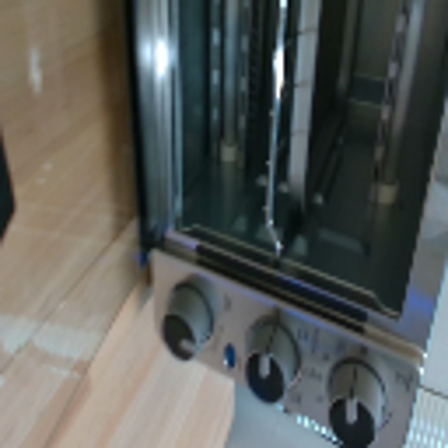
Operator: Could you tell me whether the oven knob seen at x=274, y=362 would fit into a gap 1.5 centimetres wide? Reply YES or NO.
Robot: NO
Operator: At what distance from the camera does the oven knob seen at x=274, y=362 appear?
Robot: 29.0 centimetres
